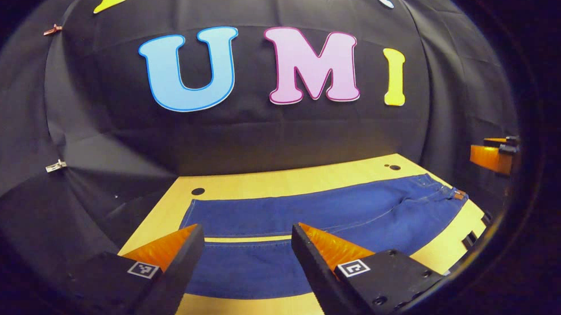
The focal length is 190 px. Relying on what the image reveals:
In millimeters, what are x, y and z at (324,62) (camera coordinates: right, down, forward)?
(174, -378, 558)

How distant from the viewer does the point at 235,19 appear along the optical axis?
0.432 meters

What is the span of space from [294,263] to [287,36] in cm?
73.7

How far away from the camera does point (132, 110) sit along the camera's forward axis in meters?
0.496

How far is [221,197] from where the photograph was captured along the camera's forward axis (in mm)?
594

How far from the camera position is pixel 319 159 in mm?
777

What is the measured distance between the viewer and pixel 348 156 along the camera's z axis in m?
0.803

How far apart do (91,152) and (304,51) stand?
0.960 meters

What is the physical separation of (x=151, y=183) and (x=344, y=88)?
924 millimetres

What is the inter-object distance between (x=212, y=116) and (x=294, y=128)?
0.308m

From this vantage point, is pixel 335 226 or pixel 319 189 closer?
pixel 335 226

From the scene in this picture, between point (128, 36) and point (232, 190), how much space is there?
818 mm

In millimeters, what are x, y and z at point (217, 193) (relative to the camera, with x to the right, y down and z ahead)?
(-223, 151, 617)

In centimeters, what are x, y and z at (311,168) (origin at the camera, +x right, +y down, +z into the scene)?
(14.0, 5.5, 80.1)

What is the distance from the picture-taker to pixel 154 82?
462 mm

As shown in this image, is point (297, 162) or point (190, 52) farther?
point (297, 162)

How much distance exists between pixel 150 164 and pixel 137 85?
0.379 m

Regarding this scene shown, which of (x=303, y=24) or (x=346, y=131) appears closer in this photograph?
(x=303, y=24)

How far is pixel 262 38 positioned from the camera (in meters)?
0.489

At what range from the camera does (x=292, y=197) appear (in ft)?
1.930

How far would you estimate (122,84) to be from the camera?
0.434 m
